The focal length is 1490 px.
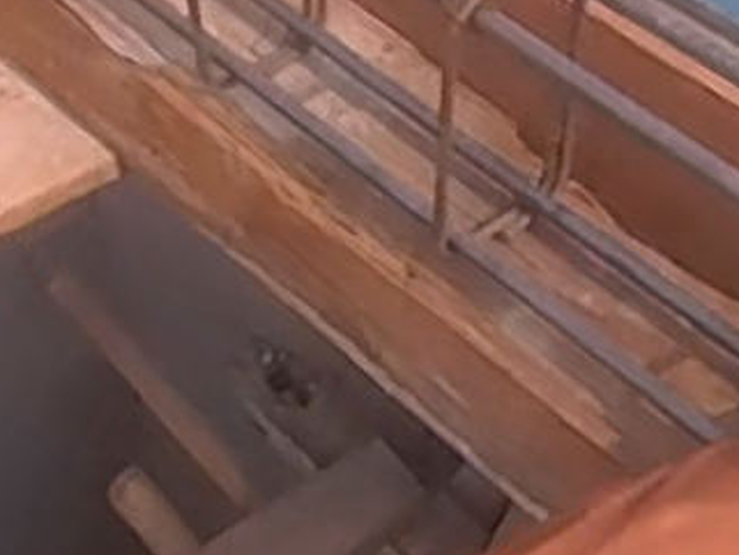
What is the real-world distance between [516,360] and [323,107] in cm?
16.9

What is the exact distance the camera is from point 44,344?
2.727 m

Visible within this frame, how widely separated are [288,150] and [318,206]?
37 millimetres

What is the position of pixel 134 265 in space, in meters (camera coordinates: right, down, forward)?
(-0.392, -0.020, 2.521)

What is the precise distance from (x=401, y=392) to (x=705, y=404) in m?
0.152

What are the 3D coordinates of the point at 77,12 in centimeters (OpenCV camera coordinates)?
(-14.6, -13.2, 74.9)

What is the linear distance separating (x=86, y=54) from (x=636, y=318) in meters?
0.315

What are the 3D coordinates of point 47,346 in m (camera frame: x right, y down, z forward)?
(-0.581, 0.124, 2.732)

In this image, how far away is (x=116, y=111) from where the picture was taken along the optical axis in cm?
75.6

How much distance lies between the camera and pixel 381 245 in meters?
0.655

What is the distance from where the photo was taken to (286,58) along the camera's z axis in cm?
72.2

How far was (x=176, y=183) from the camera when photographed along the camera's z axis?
0.737 m

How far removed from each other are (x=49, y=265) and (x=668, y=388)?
2105 mm

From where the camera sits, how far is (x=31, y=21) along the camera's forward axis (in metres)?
0.788

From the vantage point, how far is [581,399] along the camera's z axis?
1.966 feet

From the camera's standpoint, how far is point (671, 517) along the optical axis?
47.6cm

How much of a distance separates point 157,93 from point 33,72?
116 millimetres

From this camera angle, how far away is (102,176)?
786mm
